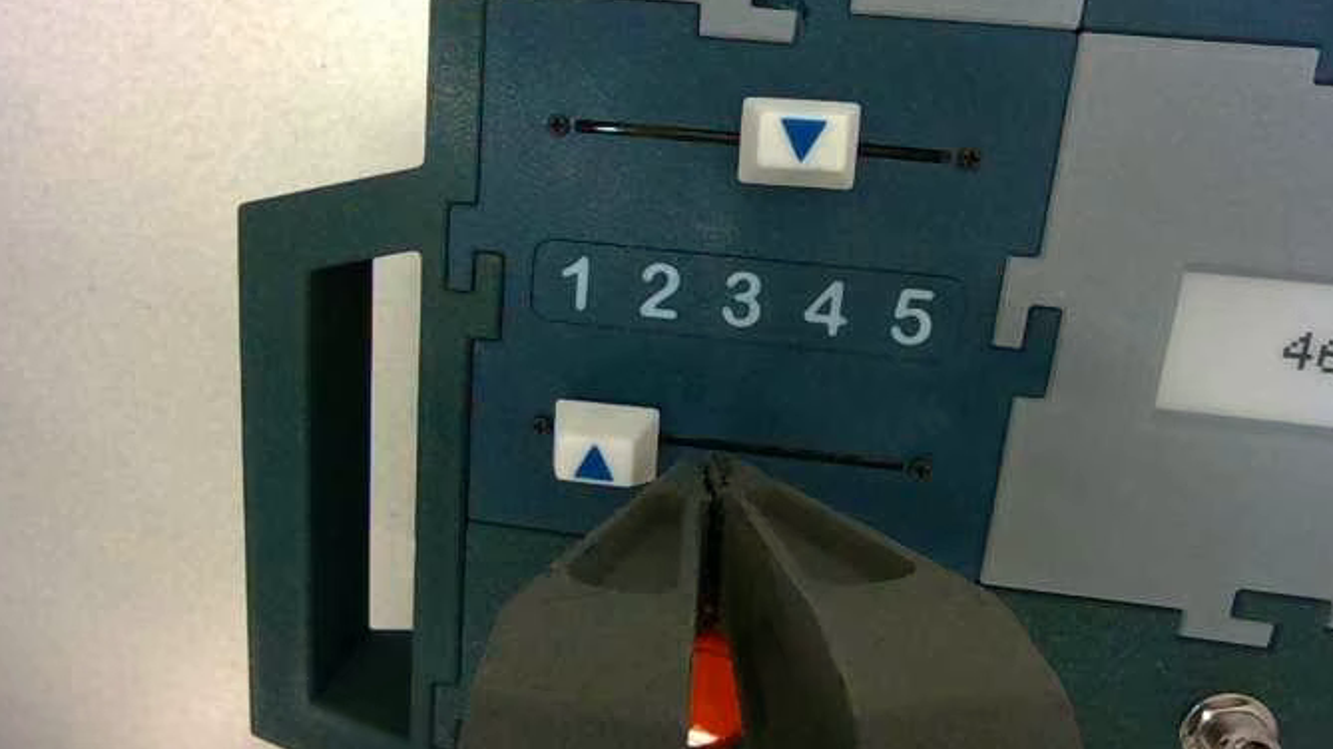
Using only one horizontal arrow key, which one, right or left, walks a crosshair from the bottom slider @ [608, 443] onto the screen @ [1326, 361]?
Answer:
right
If someone who confuses left with right were asked to point at the object on the left here, which would they point at, the screen @ [1326, 361] or the bottom slider @ [608, 443]?
Answer:
the screen
